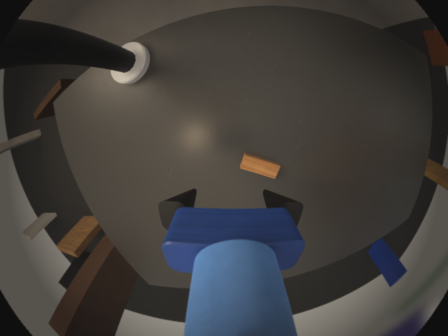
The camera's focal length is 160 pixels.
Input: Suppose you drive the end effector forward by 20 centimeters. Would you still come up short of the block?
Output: no
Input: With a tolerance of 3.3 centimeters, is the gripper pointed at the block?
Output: no
